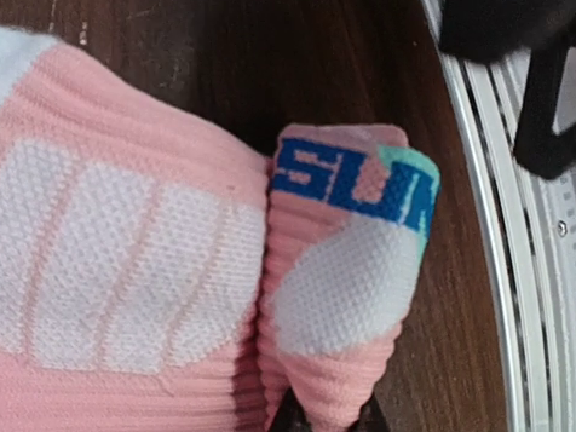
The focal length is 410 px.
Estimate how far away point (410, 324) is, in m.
0.133
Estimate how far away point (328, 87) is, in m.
0.130
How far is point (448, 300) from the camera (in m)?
0.148
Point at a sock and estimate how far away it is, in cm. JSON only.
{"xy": [352, 191], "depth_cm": 8.0}
